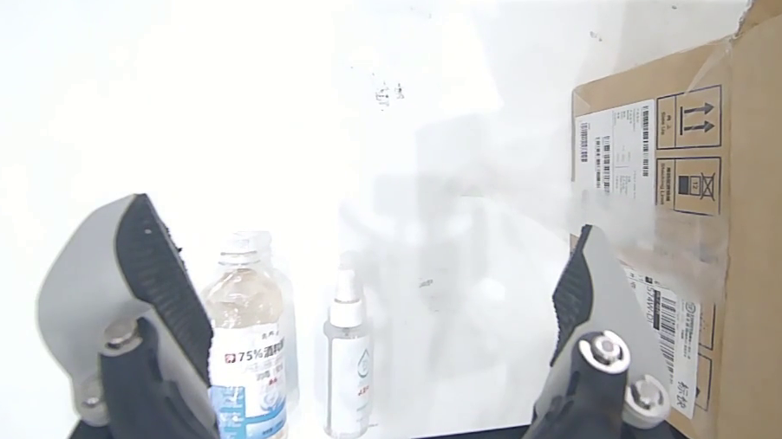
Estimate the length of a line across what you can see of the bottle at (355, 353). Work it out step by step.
Physical span: about 3.7 cm
Edges: (327, 353), (372, 353)
Span in the image = 372 - 327 = 45 px
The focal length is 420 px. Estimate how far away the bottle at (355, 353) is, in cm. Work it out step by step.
Depth = focal length * physical span / span in the image = 420 * 3.7 / 45 = 34.5 cm
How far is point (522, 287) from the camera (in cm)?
37.5
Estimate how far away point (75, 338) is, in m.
0.086
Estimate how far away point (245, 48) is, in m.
0.335
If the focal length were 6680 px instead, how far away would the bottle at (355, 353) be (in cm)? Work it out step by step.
Depth = focal length * physical span / span in the image = 6680 * 3.7 / 45 = 549.2 cm
